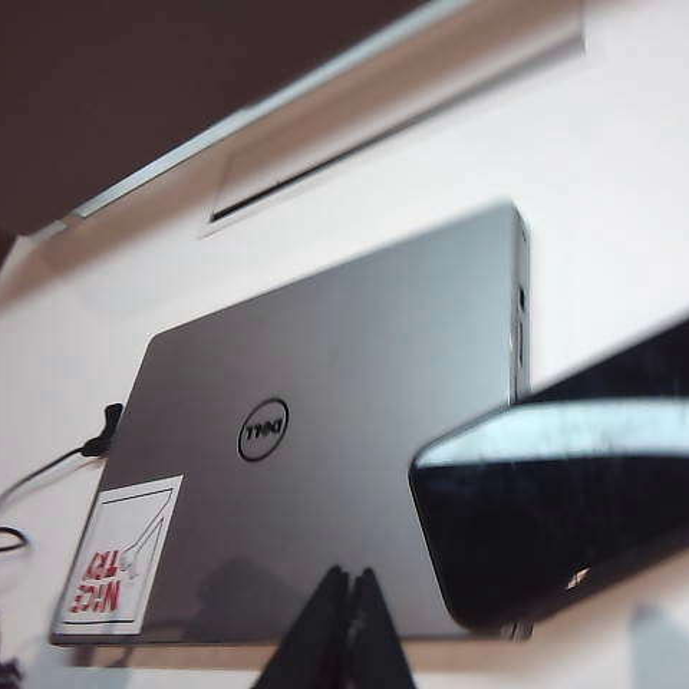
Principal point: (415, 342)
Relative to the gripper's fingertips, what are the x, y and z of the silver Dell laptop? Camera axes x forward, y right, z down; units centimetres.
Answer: [28.5, -6.9, 0.4]
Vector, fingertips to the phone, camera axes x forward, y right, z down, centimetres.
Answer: [15.1, 9.5, 0.5]
